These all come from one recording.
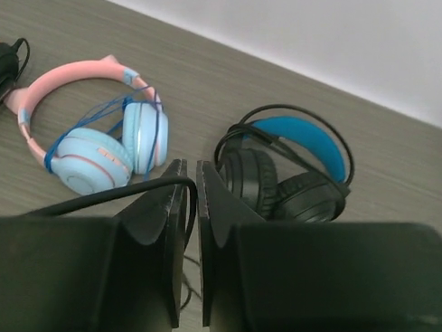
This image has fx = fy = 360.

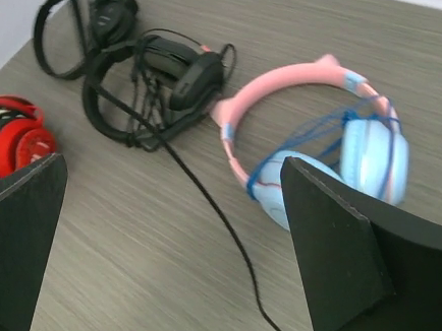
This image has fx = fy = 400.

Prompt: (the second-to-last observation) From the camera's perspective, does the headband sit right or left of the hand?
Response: Left.

